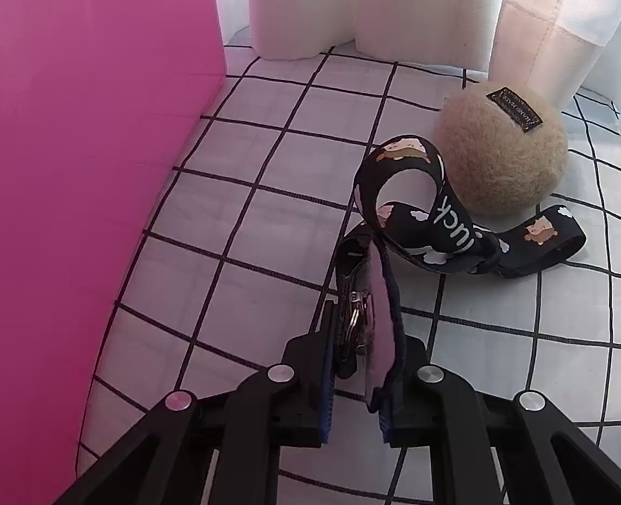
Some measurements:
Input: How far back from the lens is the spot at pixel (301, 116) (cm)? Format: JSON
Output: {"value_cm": 17.6}
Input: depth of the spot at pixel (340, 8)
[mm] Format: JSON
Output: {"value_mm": 169}
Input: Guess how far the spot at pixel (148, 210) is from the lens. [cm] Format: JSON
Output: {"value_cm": 15.3}
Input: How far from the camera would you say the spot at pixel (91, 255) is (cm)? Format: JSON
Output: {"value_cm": 11.5}
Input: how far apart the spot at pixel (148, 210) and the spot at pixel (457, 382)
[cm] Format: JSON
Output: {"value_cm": 15.2}
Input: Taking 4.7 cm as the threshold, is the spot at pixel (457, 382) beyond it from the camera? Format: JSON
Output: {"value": true}
